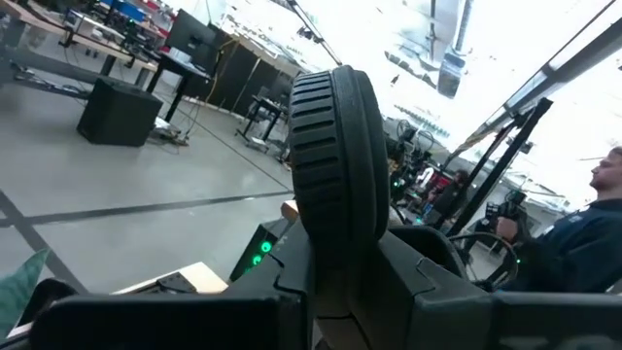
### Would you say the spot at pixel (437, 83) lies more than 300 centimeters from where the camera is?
yep

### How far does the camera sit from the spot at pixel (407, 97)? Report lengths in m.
It's roughly 5.313 meters from the lens.

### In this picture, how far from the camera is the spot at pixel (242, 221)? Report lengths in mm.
Approximately 3281 millimeters.

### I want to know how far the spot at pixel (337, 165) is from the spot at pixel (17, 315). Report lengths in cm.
36.0 centimeters or so.

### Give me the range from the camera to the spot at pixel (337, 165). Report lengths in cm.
8.0 centimeters from the camera.

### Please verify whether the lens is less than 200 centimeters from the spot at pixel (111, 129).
nope

